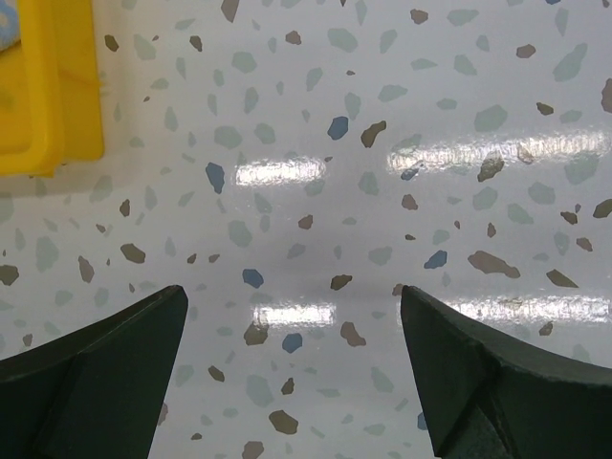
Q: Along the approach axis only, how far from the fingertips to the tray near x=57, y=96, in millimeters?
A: 120
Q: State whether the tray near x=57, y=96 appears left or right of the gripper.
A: left
